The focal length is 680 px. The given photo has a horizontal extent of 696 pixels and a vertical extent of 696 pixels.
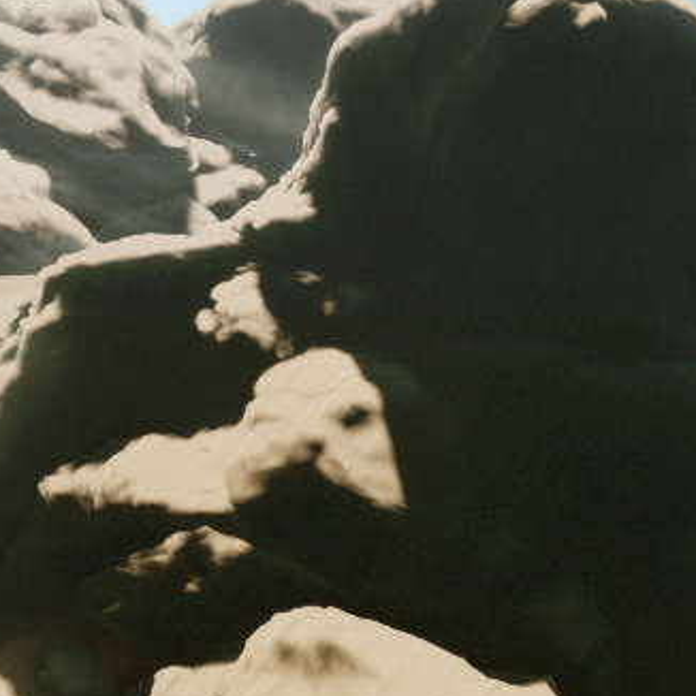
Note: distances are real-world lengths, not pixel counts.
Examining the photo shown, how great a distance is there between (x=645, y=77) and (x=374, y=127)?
15.3 meters

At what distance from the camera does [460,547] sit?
103 ft

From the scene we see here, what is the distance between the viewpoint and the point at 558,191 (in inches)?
1447

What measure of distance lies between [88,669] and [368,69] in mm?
33818

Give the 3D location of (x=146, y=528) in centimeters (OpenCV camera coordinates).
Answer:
(-880, 820, 3353)

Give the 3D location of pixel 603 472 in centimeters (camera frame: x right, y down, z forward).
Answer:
(1349, 655, 3408)

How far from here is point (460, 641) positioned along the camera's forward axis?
101 feet

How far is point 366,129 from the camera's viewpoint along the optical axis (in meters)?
39.7

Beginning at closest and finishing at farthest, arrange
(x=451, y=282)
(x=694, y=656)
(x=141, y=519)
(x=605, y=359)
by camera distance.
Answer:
1. (x=694, y=656)
2. (x=141, y=519)
3. (x=605, y=359)
4. (x=451, y=282)

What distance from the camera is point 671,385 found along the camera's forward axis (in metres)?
34.7

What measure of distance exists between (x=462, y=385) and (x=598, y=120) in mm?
15965

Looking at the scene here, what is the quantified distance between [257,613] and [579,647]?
47.1 feet

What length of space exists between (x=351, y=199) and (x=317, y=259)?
163 inches

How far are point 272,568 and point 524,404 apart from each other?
49.6 ft

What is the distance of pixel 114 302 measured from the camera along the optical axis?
40.2 meters

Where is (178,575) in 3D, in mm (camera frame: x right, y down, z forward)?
(-6890, 9682, 31105)

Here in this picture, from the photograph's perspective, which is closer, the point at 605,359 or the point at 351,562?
the point at 351,562

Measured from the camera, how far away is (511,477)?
110 feet

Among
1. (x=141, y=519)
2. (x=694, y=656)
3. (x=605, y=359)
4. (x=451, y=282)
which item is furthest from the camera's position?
(x=451, y=282)

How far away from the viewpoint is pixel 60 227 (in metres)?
76.1

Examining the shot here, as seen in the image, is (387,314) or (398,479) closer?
(398,479)

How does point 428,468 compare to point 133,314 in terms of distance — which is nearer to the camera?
point 428,468

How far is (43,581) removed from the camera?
1442 inches
